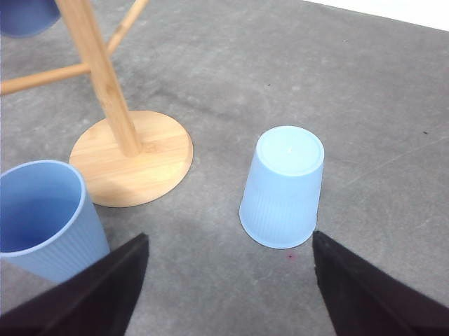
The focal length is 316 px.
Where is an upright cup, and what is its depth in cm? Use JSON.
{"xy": [44, 219], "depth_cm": 29.9}
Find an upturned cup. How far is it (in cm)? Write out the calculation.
Position in the image: (282, 187)
Endpoints: (245, 182), (320, 191)
Size in pixels = √((320 - 245)² + (191 - 182)²) = 76 px
Physical size ≈ 6.9 cm
Depth = focal length · physical size / size in pixels = 316 · 6.9 / 76 = 28.7 cm
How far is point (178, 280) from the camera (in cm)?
30.8
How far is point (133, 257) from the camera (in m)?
0.105
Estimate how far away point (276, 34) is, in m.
0.586
